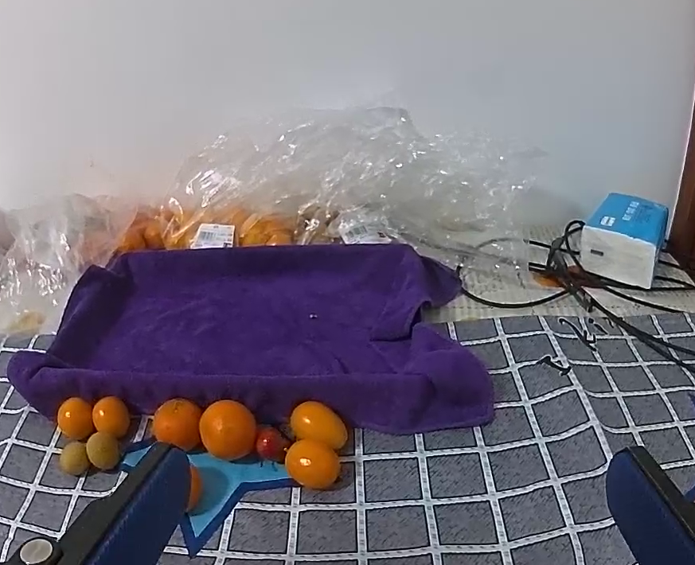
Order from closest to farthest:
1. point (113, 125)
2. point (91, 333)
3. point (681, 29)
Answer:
point (91, 333) → point (681, 29) → point (113, 125)

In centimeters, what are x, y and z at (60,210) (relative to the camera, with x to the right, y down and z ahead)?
(-36.0, -9.3, 53.5)

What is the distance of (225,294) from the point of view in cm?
50.1

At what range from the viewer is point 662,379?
35.0 cm

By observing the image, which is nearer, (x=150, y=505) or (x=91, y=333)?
(x=150, y=505)

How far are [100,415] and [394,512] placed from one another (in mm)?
229

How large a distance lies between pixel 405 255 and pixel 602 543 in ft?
1.07

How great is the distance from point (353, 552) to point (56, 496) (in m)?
0.22

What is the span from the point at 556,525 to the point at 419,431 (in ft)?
0.39

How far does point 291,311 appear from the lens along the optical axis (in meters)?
0.47

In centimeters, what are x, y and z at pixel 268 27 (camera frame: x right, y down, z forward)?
(-10.4, -31.6, 54.7)

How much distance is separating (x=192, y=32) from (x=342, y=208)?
1.020 ft

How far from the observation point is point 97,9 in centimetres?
53.8

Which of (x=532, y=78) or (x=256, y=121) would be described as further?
(x=256, y=121)

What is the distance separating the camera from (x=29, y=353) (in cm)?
36.0

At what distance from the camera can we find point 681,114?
0.53 m

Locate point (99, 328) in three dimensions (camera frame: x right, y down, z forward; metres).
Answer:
(-0.248, 0.042, 0.445)

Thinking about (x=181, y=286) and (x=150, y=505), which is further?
(x=181, y=286)

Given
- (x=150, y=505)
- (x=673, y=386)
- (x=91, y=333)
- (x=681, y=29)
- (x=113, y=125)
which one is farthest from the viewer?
(x=113, y=125)

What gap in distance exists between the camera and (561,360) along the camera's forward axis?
0.37 meters

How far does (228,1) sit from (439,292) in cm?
44.2

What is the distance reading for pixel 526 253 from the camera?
1.763 ft

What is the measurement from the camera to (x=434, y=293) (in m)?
0.48
